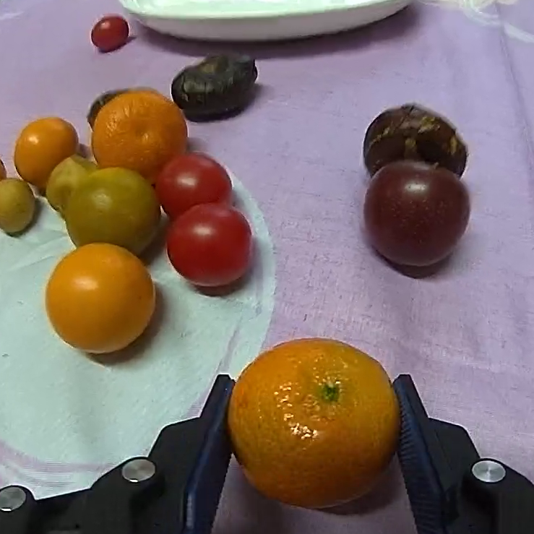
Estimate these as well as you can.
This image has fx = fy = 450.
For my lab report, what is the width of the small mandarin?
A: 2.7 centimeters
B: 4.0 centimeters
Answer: B
